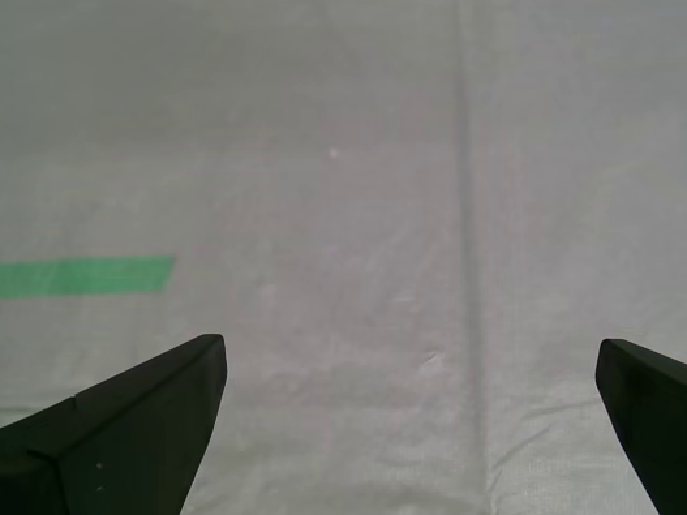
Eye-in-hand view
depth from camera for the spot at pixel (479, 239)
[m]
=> 0.270 m
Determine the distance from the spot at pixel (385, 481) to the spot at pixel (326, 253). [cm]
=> 12.7 cm
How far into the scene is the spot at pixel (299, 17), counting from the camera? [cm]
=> 27.9 cm
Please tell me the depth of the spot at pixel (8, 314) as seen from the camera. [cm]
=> 27.7 cm
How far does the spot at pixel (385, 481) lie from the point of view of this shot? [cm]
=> 26.7 cm
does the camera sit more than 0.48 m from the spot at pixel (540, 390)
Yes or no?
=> No
